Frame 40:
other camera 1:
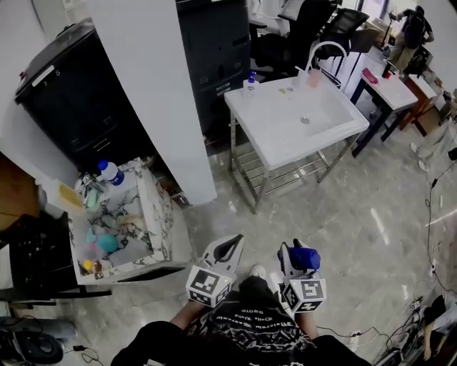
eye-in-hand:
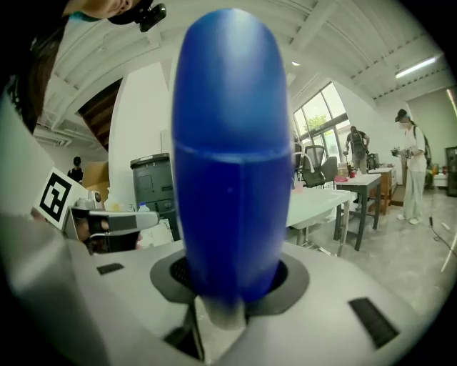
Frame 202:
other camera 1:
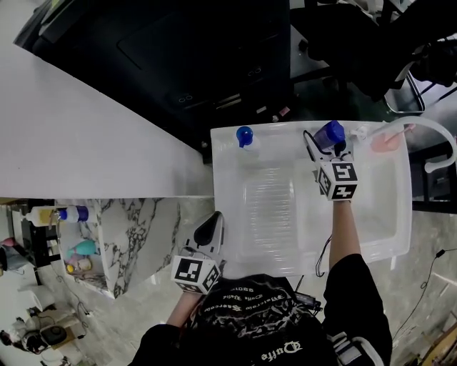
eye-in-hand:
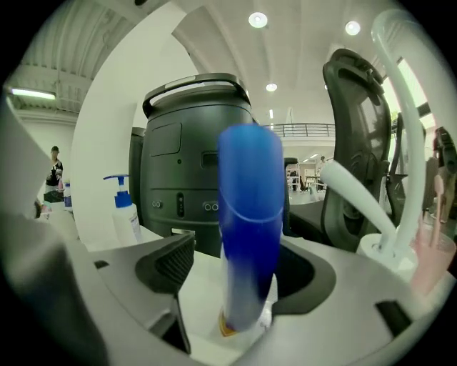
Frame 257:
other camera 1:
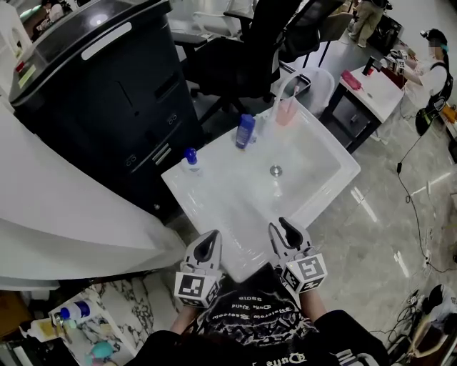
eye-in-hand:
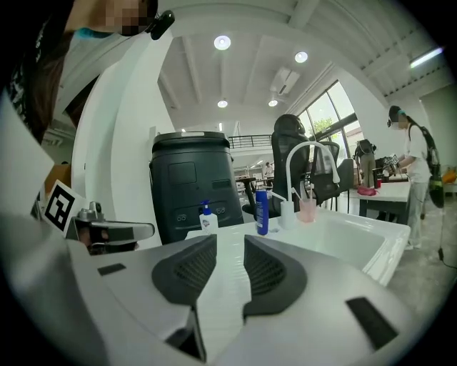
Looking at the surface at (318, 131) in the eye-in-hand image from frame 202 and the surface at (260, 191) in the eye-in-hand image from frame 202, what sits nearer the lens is the surface at (260, 191) in the eye-in-hand image from frame 202.
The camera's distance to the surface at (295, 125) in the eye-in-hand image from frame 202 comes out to 4619 mm.
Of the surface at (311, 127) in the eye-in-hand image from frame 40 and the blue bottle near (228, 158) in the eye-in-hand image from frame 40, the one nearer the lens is the blue bottle near (228, 158) in the eye-in-hand image from frame 40.
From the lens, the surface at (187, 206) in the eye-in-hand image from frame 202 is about 369 mm away.
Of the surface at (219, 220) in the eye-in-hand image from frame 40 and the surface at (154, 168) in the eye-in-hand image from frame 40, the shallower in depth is the surface at (219, 220) in the eye-in-hand image from frame 40.
